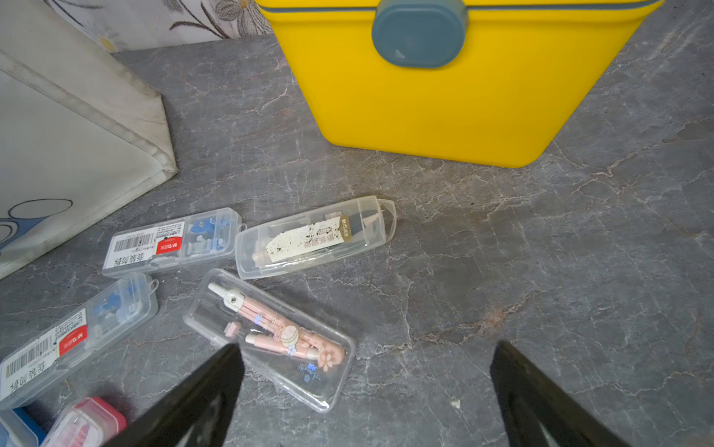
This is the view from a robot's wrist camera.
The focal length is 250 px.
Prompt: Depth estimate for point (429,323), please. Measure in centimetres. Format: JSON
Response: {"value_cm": 18.3}

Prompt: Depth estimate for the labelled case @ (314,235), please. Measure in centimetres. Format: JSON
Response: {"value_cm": 20.6}

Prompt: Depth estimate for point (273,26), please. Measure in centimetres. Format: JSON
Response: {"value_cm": 16.0}

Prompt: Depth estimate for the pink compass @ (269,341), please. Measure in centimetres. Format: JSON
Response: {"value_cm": 19.0}

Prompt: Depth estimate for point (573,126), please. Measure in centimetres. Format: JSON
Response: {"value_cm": 22.7}

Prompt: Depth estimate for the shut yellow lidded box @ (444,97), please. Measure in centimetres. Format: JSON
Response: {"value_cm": 16.7}

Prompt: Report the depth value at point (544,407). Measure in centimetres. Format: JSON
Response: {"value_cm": 6.8}

